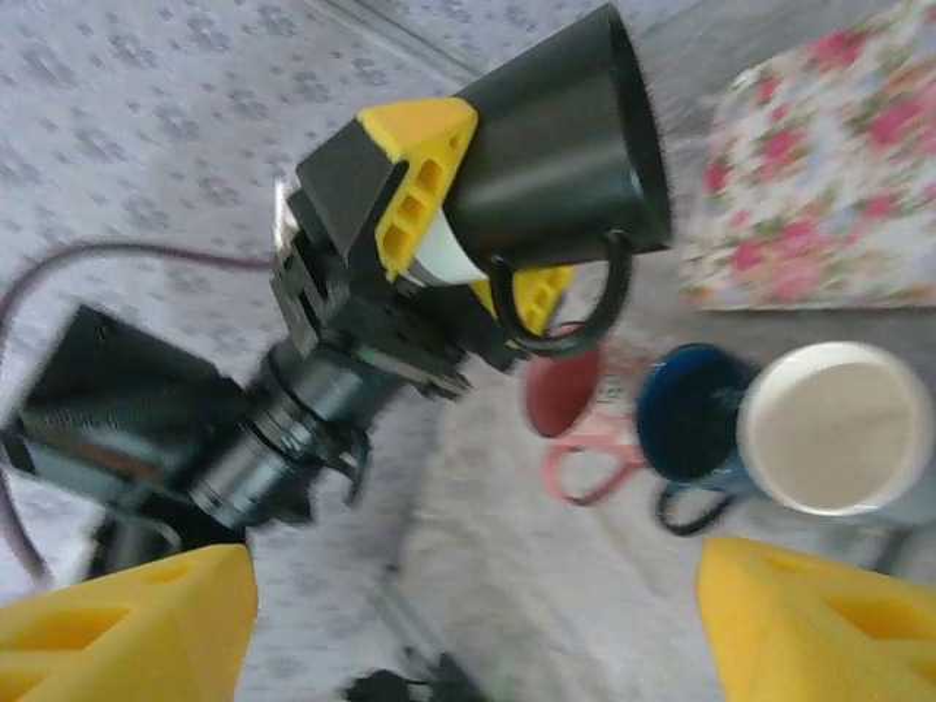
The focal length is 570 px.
**Taking the top-left corner as the origin, which would have the minimum y pixel coordinate, the black mug @ (549, 146) or the blue mug @ (688, 417)?**
the black mug

**Which way, right or left in the camera's view, would the white mug @ (827, 424) move if kicked on the side turned toward the black mug @ (549, 146)?**
right

**Relative to the blue mug @ (688, 417), does the black mug @ (549, 146) belong to the background or the foreground of the shot?**
the foreground

**If a caption for this image read 'the black mug @ (549, 146) is on the left, the white mug @ (827, 424) is on the right', would the caption contain an error?**
no

**If the gripper closed right now aiming at the red mug @ (563, 388), on which side of the gripper, from the camera's view, would the red mug @ (563, 388) be left behind, left or right?**
right

